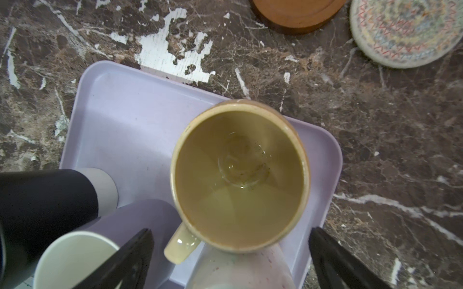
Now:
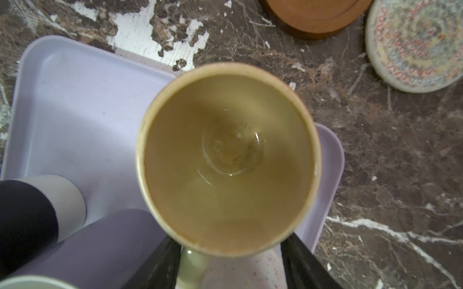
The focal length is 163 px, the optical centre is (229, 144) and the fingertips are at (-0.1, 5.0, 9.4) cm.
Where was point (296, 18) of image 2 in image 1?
[284, 17]
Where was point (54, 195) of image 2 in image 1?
[96, 183]
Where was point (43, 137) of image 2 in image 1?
[90, 139]
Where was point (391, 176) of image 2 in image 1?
[394, 150]
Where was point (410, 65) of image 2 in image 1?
[397, 43]
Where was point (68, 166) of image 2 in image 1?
[106, 161]
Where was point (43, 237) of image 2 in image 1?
[89, 212]
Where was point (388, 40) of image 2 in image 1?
[371, 25]
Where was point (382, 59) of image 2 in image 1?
[368, 41]
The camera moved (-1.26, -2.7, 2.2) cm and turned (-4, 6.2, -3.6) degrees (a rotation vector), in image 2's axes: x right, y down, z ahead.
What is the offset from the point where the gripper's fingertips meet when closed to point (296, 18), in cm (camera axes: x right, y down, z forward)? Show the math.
Match in image 1: (284, 17)
Lens distortion: small
With the camera's turn undone = (284, 17) rotated by (4, -6.2, 3.6) degrees = (276, 6)
Shift in x = 276 - 296 = -20 px
Pixels from centre = 276 - 229 = 47 px
Depth = (focal length × move right - pixels from centre × move ahead) / shift = (163 × (-1.26) - 47 × 2.2) / (-20) = (-205.38 - 103.4) / (-20) = -308.78 / (-20) = 15.4 cm
Right of the camera ≈ 6.4 cm
Down from the camera ≈ -11.2 cm
From the fingertips = (right, down, depth) - fingertips = (6.4, -11.2, 15.4) - (-0.1, 5.0, 9.4) = (6.5, -16.2, 6.0) cm
Between the fingers? no
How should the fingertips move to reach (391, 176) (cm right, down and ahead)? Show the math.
Match in image 1: (394, 150)
Lens distortion: small
With the camera's turn undone = (394, 150) rotated by (4, -6.2, 3.6) degrees = (361, 147)
Shift in x = 361 - 391 = -30 px
Pixels from centre = 361 - 229 = 132 px
Depth = (focal length × move right - pixels from centre × move ahead) / shift = (163 × (-1.26) - 132 × 2.2) / (-30) = (-205.38 - 290.4) / (-30) = -495.78 / (-30) = 16.5 cm
Right of the camera ≈ 16.5 cm
Down from the camera ≈ 3.1 cm
From the fingertips = (right, down, depth) - fingertips = (16.5, 3.1, 16.5) - (-0.1, 5.0, 9.4) = (16.6, -1.9, 7.1) cm
Between the fingers? no
